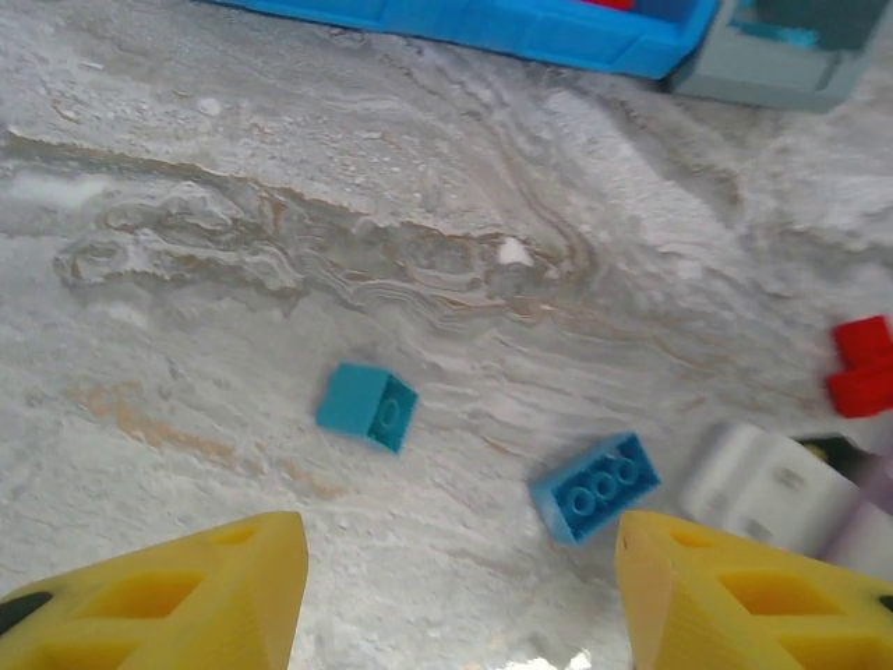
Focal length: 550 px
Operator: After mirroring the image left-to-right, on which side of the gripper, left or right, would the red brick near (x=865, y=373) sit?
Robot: left
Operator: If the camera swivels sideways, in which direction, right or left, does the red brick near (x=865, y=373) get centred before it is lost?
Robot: right
